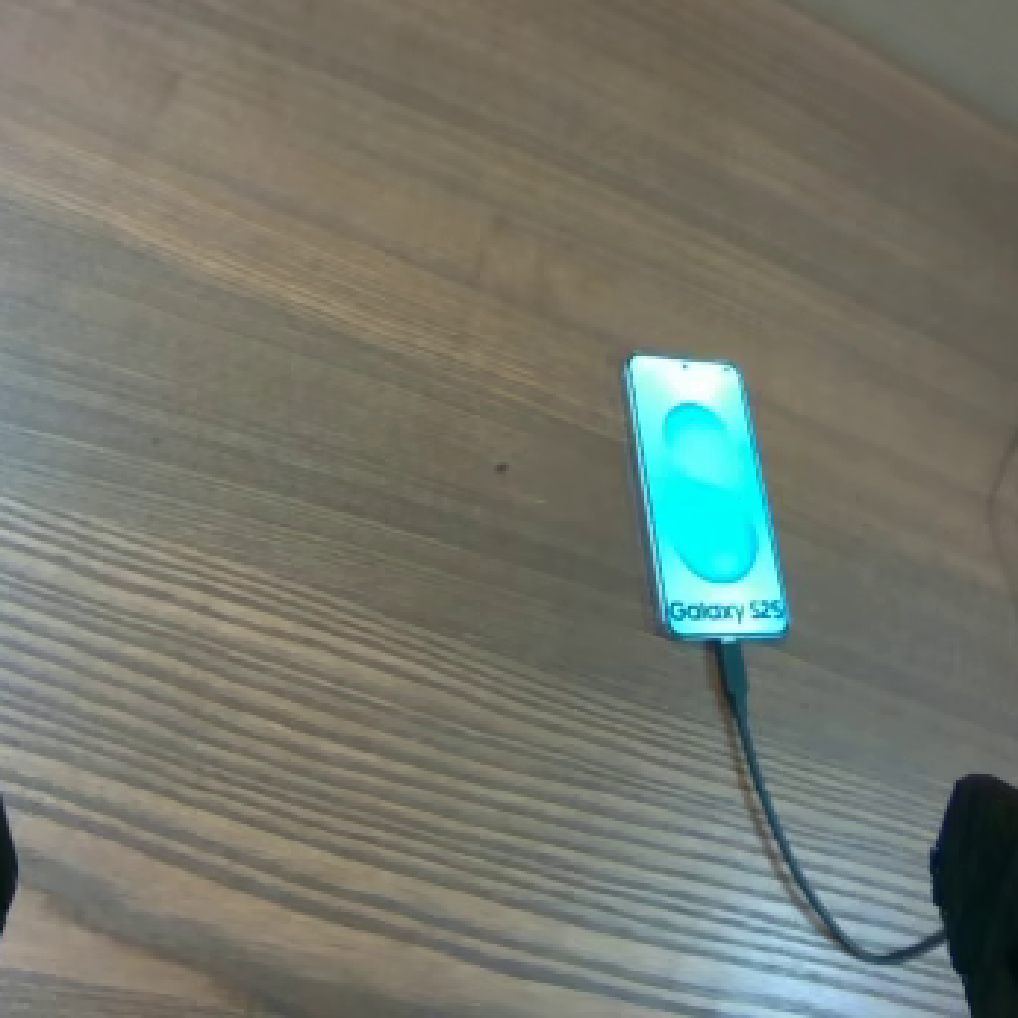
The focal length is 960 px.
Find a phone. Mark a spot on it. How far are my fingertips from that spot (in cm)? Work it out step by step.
Where the fingertips would meet: pixel (472, 828), depth ≈ 9.5 cm
Phone: pixel (692, 428), depth ≈ 48.1 cm
Ahead = object depth − fingertip depth = 48.1 − 9.5 = 38.6 cm
Right of the fingertips ≈ 10.7 cm
Down from the fingertips ≈ -6.5 cm
Distance = √(ahead² + right² + down²) = √(38.6² + 10.7² + (-6.5)²) = 40.6 cm
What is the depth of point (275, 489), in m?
0.391
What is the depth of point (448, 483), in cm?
42.2
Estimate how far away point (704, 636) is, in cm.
44.4
